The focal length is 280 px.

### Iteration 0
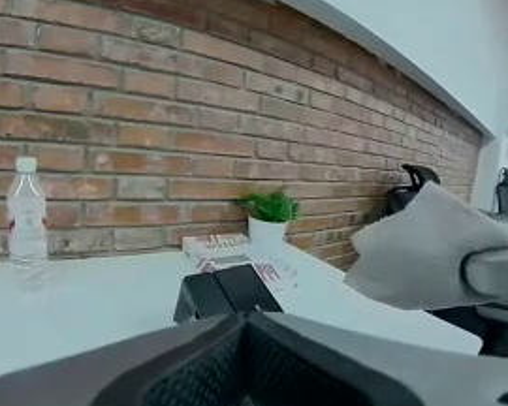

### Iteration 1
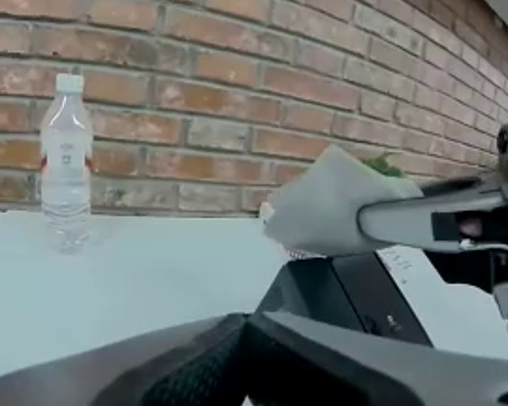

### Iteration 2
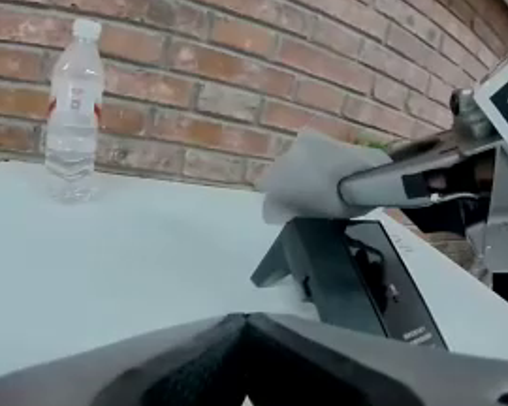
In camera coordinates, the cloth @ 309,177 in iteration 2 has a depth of 25.4cm.

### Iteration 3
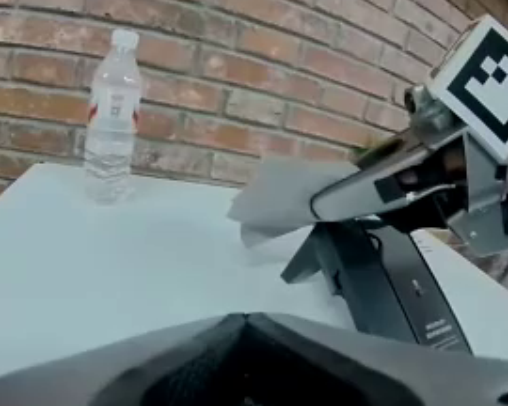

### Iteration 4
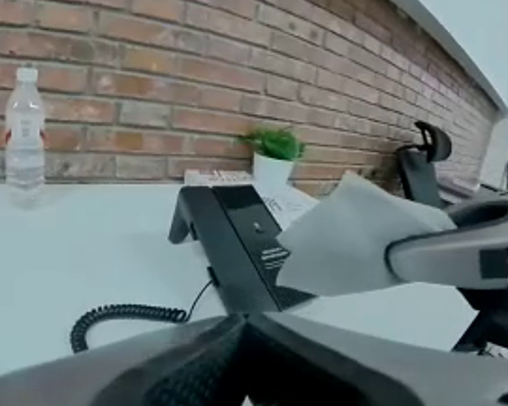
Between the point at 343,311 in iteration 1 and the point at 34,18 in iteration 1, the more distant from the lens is the point at 34,18 in iteration 1.
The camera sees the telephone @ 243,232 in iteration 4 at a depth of 35.2cm.
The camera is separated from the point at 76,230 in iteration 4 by 39.2cm.
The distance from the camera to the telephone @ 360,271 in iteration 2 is 23.2cm.
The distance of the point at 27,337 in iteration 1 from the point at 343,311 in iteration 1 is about 28.5cm.
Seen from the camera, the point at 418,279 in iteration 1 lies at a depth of 45.6cm.
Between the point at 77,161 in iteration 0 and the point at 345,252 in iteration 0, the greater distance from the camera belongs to the point at 345,252 in iteration 0.
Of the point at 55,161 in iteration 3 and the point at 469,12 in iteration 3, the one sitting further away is the point at 469,12 in iteration 3.
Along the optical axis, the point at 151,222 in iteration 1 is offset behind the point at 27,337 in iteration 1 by 26.5cm.
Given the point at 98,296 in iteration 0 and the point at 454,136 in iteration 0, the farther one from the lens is the point at 454,136 in iteration 0.
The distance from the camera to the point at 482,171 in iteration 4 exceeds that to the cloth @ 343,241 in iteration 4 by 210.2cm.
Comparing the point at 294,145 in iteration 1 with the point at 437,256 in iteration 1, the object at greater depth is the point at 294,145 in iteration 1.
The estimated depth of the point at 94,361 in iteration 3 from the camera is 6.4cm.
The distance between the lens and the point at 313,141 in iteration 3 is 56.4cm.
